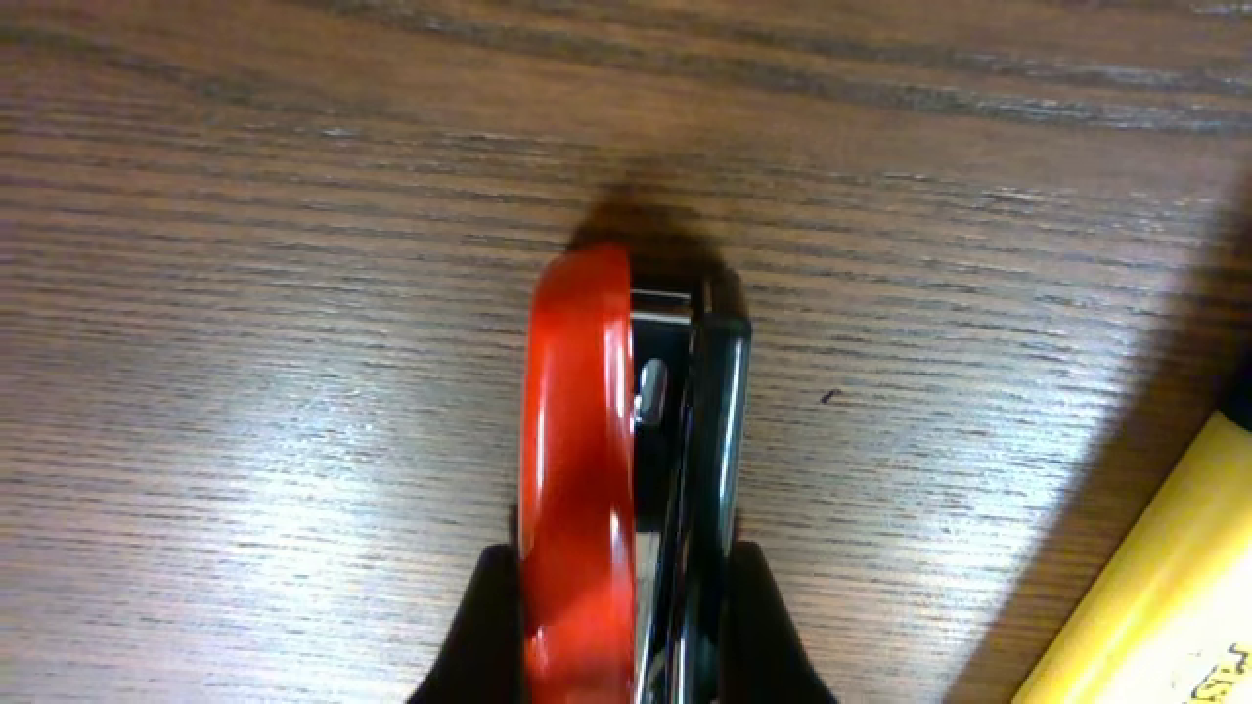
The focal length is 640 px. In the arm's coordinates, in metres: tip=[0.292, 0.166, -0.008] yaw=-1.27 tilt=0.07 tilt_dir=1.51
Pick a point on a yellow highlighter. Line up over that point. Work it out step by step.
Yellow highlighter: at (1174, 570)
Spot straight below the gripper: (624, 551)
Gap right in the image: about 0.074 m
Gap up in the image: about 0.009 m, ignoring height (the point only appears below the landing spot because of the viewpoint)
Image right, in the arm's axes = (cos(yaw), sin(yaw)) = (cos(-1.27), sin(-1.27)) = (0.296, -0.955)
Image up, in the arm's axes = (-sin(yaw), cos(yaw)) = (0.955, 0.296)
Move = gap right * image right + gap up * image up = 0.074 * (0.296, -0.955) + 0.009 * (0.955, 0.296) = (0.030, -0.068) m
Goal = tip + move = (0.292, 0.166) + (0.030, -0.068) = (0.322, 0.098) m
Length of the move = sqrt(0.030^2 + (-0.068)^2) = 0.074 m
Already lined up (within 0.02 m)? 0.074 >= 0.02, so no
